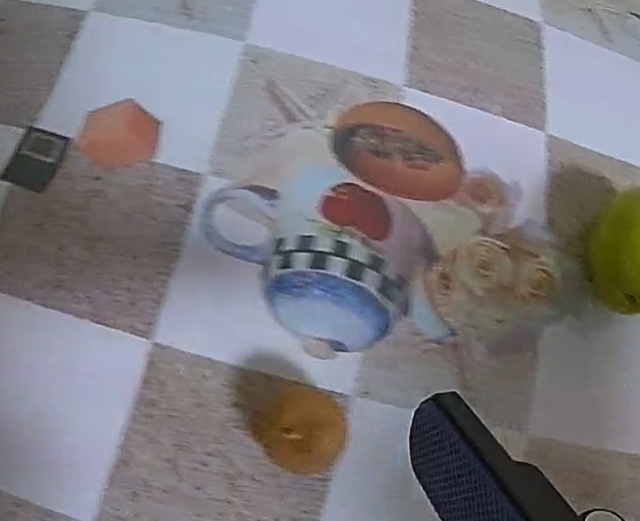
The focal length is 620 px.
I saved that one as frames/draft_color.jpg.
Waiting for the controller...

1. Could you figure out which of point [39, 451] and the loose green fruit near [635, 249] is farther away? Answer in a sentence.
Between point [39, 451] and the loose green fruit near [635, 249], the one lying at greater depth is the loose green fruit near [635, 249].
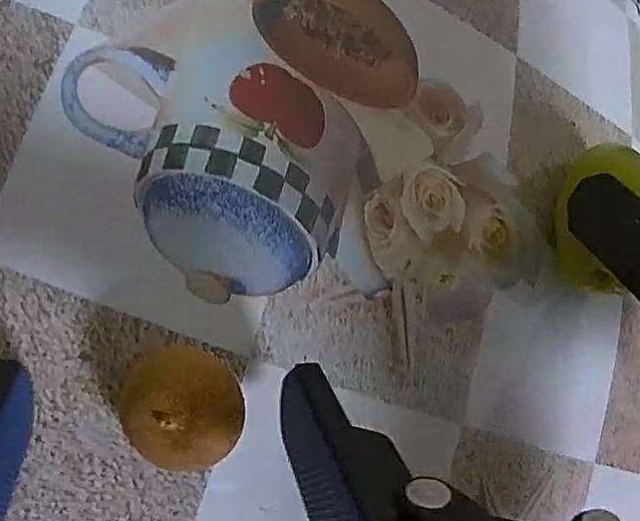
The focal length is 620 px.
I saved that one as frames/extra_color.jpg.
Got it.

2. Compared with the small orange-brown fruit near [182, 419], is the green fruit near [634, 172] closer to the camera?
no
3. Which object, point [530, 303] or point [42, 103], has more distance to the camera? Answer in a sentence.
Between point [530, 303] and point [42, 103], the object deeper in the scene is point [530, 303].
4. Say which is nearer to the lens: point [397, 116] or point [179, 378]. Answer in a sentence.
Of point [397, 116] and point [179, 378], the shallower in depth is point [179, 378].
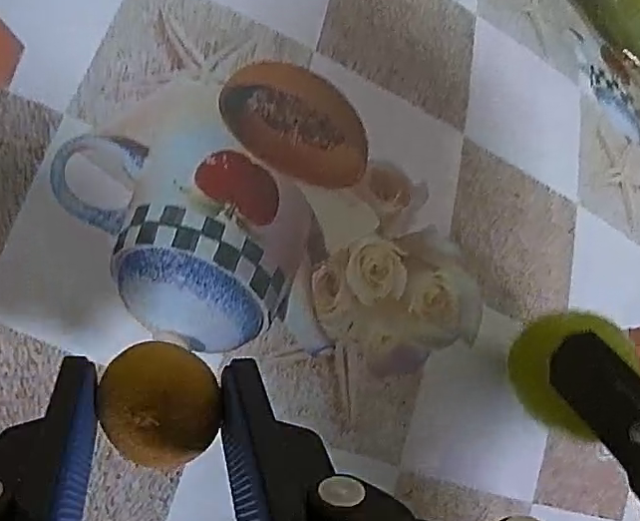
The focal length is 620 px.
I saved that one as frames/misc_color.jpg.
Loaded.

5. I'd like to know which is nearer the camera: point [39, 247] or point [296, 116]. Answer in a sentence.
The nearer to the camera, of point [39, 247] and point [296, 116], is point [39, 247].
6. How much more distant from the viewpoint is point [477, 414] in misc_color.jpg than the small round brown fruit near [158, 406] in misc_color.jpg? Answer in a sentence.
From the viewpoint, point [477, 414] in misc_color.jpg is farther than the small round brown fruit near [158, 406] in misc_color.jpg by approximately 9.3cm.
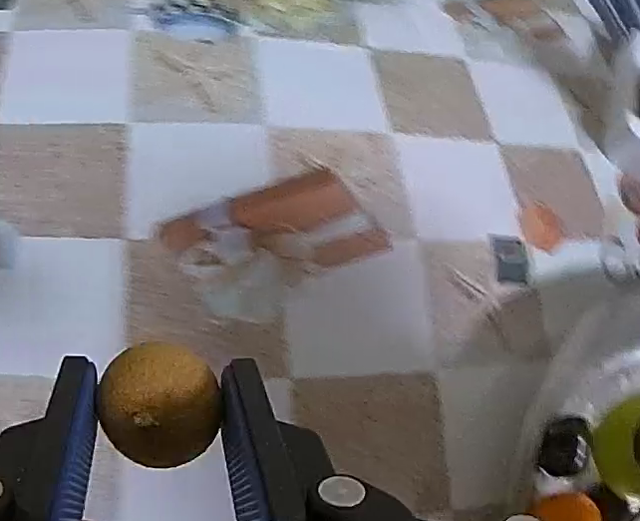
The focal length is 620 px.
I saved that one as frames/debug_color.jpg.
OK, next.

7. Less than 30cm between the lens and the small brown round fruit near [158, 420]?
yes
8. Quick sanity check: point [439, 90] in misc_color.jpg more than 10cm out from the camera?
yes
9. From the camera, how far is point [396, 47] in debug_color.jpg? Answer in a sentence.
The distance from the camera to point [396, 47] in debug_color.jpg comes out to 34.5cm.
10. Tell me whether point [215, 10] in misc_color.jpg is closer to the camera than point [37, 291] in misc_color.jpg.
no
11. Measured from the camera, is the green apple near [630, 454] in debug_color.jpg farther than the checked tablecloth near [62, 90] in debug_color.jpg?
no
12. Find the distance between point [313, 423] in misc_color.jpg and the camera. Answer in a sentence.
The camera depth at point [313, 423] in misc_color.jpg is 17.5cm.
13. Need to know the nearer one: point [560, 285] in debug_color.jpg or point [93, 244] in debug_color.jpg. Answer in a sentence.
Measured from the camera, the closer of point [560, 285] in debug_color.jpg and point [93, 244] in debug_color.jpg is point [93, 244] in debug_color.jpg.
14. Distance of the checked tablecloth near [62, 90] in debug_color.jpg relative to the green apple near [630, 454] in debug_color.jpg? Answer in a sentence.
From the green apple near [630, 454] in debug_color.jpg to the checked tablecloth near [62, 90] in debug_color.jpg it is 28.9cm.
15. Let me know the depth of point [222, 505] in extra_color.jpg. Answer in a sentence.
Measured from the camera, point [222, 505] in extra_color.jpg is 13.3cm away.
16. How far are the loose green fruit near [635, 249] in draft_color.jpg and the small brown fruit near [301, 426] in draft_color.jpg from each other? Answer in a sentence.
The direct distance between the loose green fruit near [635, 249] in draft_color.jpg and the small brown fruit near [301, 426] in draft_color.jpg works out to 13.2cm.
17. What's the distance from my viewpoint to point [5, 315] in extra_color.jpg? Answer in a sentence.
The range from the camera to point [5, 315] in extra_color.jpg is 11.7cm.
